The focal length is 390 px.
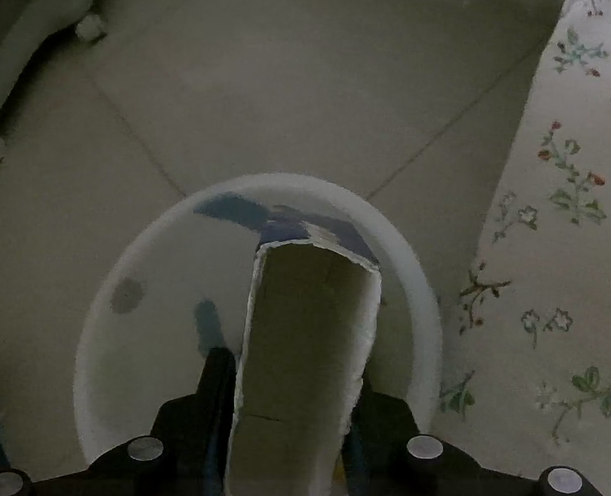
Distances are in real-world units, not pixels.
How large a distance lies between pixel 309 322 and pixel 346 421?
2.5 cm

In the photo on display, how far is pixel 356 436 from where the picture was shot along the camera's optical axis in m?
0.08

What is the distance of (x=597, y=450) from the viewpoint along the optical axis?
5.50 inches

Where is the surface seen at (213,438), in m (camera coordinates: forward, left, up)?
(0.079, 0.019, -0.040)

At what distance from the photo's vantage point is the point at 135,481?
0.06 meters

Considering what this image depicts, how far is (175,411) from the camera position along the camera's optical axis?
0.09 meters

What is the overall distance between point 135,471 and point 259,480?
0.095ft

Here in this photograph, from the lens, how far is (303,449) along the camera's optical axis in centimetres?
8.1

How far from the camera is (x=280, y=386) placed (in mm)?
80

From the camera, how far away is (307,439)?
0.266 ft

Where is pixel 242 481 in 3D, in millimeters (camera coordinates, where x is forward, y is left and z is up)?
(81, 13, -52)

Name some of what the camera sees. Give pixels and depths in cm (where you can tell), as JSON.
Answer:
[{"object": "torn carton", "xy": [313, 307], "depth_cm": 7.8}, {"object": "white bin", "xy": [283, 180]}]

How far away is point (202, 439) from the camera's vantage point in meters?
0.08
